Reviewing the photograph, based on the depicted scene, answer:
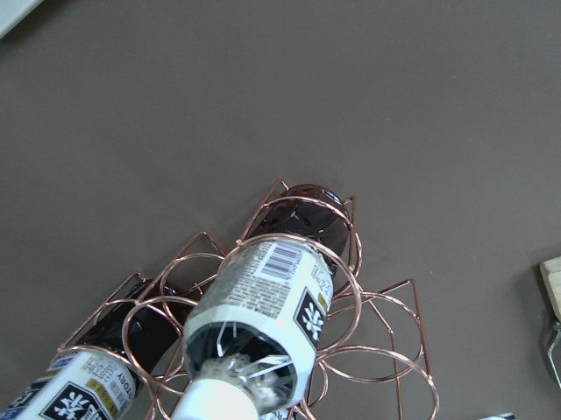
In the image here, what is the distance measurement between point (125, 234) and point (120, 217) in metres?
0.017

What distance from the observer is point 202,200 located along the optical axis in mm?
350

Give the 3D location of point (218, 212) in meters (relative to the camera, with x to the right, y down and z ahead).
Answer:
(-0.055, 0.003, 0.352)

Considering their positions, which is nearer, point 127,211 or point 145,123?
point 145,123

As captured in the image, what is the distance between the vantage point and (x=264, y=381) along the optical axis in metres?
0.166

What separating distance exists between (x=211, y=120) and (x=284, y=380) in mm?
213

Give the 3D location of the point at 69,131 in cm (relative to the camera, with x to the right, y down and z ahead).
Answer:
(-17.6, -6.4, 33.7)

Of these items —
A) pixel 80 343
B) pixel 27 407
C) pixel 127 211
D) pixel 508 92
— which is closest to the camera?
pixel 27 407

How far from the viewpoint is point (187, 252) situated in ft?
1.227

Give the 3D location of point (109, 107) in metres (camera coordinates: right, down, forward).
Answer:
(-0.138, -0.081, 0.324)

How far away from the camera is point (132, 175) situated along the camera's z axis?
347mm

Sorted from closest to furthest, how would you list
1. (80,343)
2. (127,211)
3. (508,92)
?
1. (508,92)
2. (80,343)
3. (127,211)

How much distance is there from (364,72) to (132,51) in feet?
0.565

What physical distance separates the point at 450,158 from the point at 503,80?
64mm

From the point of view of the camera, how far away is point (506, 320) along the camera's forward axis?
1.199 feet

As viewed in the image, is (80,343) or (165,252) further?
(165,252)

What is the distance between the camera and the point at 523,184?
0.312 metres

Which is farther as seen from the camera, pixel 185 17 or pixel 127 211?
pixel 127 211

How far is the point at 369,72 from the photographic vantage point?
11.45 inches

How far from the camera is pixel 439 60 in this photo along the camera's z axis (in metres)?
0.282

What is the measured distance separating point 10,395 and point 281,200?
450 millimetres

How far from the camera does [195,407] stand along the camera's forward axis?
15.1 centimetres

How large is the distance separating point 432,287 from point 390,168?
0.394 ft
